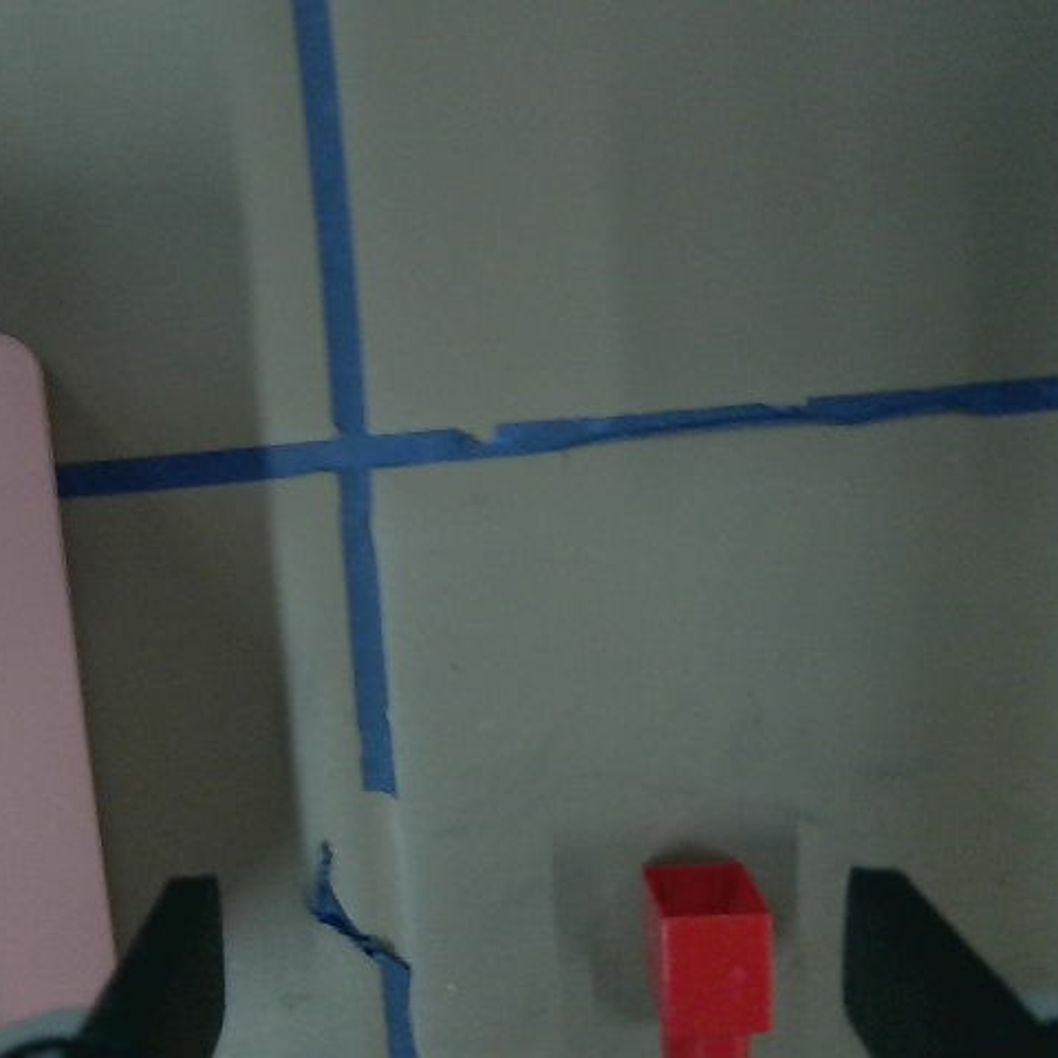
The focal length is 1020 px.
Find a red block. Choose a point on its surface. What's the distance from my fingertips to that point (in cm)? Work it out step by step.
Where the fingertips would meet: pixel (529, 905), depth ≈ 16.0 cm
Red block: pixel (708, 915), depth ≈ 28.9 cm
Forward = object depth - fingertip depth = 28.9 - 16.0 = 12.9 cm
Right of the fingertips ≈ 5.9 cm
Down from the fingertips ≈ 5.2 cm
Total distance = √(forward² + right² + down²) = √(12.9² + 5.9² + 5.2²) = 15.1 cm
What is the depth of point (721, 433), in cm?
29.5
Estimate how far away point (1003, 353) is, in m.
0.292
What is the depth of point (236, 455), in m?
0.295
